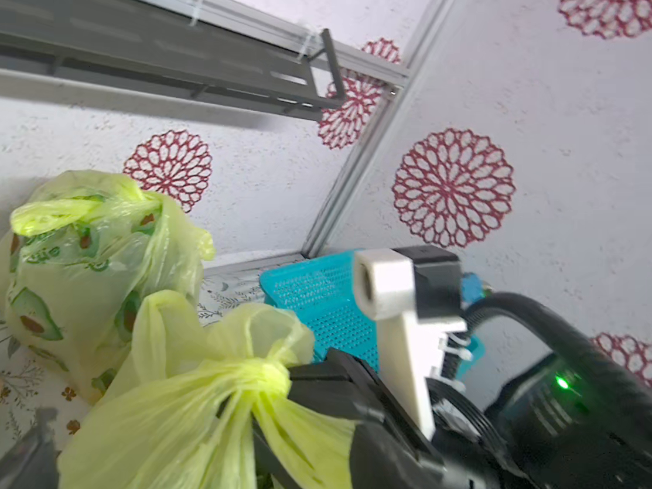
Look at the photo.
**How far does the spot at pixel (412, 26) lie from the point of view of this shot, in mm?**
756 mm

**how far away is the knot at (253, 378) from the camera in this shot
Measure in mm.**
196 mm

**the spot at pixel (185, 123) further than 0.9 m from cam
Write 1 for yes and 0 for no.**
0

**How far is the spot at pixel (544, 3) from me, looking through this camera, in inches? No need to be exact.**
28 in

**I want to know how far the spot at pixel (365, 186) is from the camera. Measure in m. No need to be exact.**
0.92 m

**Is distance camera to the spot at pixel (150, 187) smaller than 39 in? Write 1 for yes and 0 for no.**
1

